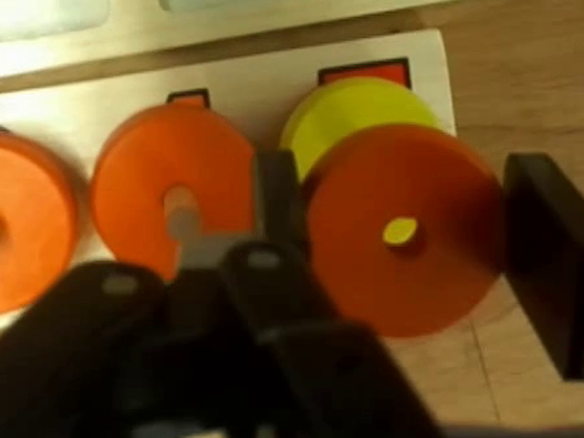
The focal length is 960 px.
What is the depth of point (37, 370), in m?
0.102
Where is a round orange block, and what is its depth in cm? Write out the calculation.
Pixel: (404, 197)
Edge pixels: (406, 125), (406, 336)
Apparent span = 336 - 125 = 211 px
Physical span ≈ 3.6 cm
Distance = focal length * physical span / apparent span = 960 * 3.6 / 211 = 16.4 cm
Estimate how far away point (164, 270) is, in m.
0.200
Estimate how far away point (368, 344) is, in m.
0.101
